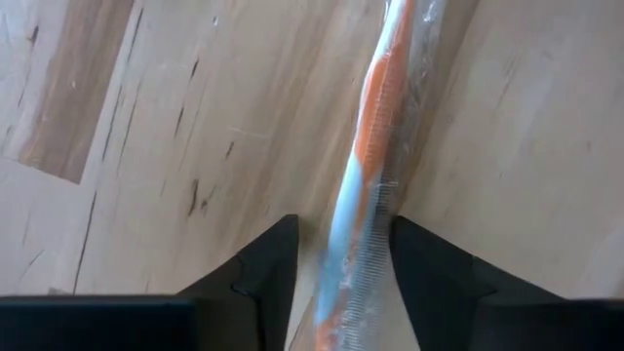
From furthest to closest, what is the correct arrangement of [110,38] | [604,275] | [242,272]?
1. [604,275]
2. [110,38]
3. [242,272]

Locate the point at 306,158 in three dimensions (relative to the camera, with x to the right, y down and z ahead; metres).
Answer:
(-0.002, -0.006, 0.096)

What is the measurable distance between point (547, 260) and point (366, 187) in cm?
6.9

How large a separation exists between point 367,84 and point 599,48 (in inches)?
2.70

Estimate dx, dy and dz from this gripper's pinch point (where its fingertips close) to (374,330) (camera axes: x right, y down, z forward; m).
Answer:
(0.011, 0.034, 0.001)

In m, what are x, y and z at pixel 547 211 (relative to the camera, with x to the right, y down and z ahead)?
(0.076, 0.011, 0.102)

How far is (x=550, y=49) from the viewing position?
9.1 centimetres

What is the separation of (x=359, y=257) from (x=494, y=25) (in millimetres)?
80

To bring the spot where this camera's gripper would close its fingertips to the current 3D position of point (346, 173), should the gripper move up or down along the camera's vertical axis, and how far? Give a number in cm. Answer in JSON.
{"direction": "up", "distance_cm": 2.1}

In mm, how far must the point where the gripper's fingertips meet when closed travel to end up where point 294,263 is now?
22

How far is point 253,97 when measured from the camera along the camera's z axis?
0.09 meters

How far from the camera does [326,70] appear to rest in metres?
0.09

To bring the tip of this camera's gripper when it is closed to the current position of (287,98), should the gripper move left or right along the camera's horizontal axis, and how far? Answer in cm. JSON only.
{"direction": "left", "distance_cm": 1.8}

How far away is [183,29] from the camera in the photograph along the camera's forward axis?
8.7cm

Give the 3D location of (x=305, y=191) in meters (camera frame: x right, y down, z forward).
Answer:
(-0.003, 0.004, 0.098)

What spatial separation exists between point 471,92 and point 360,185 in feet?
0.14

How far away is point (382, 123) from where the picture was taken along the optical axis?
0.306 ft

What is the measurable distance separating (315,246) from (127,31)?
8.3 cm

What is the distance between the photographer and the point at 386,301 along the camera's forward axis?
4.24 inches

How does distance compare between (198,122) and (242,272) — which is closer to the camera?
(242,272)

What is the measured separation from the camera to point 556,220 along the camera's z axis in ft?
0.34

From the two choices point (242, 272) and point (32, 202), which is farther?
point (32, 202)

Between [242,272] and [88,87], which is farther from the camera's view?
[88,87]

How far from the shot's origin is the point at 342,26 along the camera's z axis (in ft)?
0.29

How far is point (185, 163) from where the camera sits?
0.313 feet

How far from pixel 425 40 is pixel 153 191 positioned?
93 millimetres

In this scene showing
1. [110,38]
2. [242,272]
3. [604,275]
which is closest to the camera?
[242,272]
